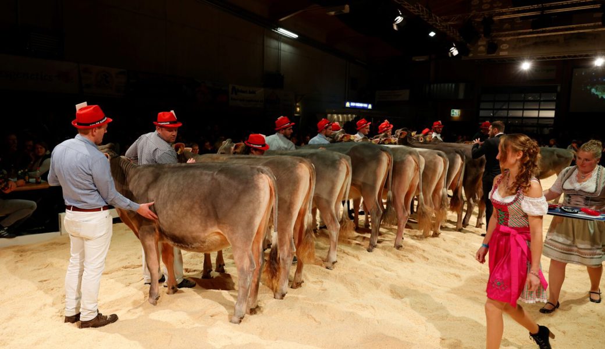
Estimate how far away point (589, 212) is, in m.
3.162
